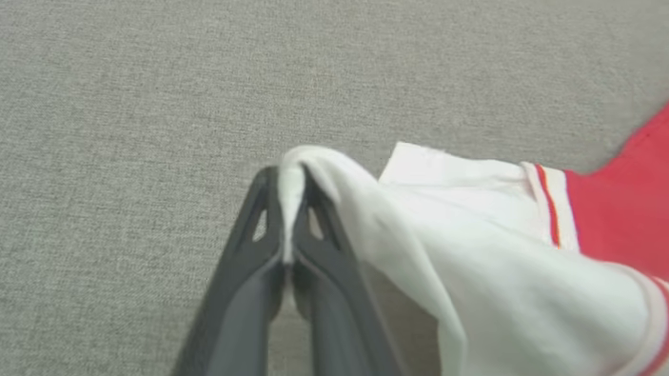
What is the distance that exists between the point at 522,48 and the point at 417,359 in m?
0.219

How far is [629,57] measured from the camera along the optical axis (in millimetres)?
321

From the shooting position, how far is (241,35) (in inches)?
9.95

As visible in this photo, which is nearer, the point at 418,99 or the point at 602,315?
the point at 602,315

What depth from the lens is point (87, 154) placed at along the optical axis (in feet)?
0.592

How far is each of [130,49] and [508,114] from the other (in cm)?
20.0

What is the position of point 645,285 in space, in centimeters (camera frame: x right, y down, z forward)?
(7.3, 2.3, 12.2)

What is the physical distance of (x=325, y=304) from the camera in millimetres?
72

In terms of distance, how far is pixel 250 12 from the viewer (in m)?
0.270

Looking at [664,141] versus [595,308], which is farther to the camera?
[664,141]

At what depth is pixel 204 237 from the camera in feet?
0.560

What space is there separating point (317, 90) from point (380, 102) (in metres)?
0.032

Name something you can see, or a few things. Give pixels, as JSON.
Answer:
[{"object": "white sleeve", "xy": [497, 299]}]

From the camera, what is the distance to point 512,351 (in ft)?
0.411

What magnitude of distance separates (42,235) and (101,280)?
3.0cm

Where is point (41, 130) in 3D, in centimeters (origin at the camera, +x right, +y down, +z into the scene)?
(-12.7, -2.4, 18.3)

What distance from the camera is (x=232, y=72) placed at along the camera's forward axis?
230 mm

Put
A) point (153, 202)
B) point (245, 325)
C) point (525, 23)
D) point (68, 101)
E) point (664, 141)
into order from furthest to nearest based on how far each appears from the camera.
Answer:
point (525, 23) → point (664, 141) → point (68, 101) → point (153, 202) → point (245, 325)
